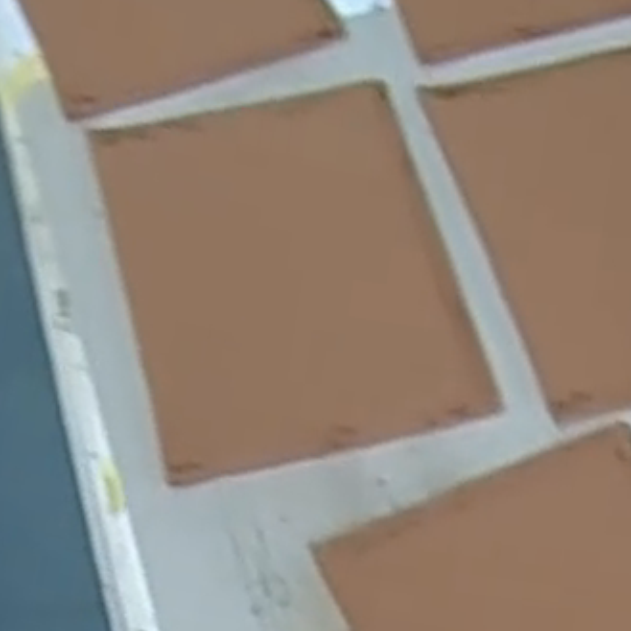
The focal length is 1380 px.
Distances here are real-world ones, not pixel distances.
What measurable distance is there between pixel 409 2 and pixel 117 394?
25.7 cm

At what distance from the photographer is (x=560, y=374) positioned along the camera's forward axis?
588mm

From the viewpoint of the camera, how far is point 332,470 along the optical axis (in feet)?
1.845

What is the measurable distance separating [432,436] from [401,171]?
128mm

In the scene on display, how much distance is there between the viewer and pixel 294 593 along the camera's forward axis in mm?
534

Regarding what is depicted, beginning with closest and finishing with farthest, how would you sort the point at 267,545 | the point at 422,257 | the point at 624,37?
the point at 267,545 < the point at 422,257 < the point at 624,37

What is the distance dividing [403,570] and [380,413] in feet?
0.222

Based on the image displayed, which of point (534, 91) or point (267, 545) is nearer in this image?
point (267, 545)

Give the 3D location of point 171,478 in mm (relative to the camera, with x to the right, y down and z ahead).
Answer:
(-58, 66, 552)

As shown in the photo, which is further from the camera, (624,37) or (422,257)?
(624,37)

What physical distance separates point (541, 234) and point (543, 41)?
11.4 centimetres

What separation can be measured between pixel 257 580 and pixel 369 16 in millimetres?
297

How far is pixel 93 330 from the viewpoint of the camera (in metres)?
0.588

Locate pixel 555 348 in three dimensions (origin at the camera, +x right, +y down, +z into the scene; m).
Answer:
(0.102, 0.014, 0.592)

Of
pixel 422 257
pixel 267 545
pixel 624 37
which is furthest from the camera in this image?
pixel 624 37

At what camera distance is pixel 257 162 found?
2.026 feet

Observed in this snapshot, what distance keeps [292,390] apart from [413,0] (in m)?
0.227

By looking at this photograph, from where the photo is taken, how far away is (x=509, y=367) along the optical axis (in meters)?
0.585

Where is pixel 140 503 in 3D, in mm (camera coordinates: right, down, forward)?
(-70, 75, 546)

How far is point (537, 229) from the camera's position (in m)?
0.618

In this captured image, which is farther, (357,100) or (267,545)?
(357,100)

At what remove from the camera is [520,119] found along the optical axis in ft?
2.145

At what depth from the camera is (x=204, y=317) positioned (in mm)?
579
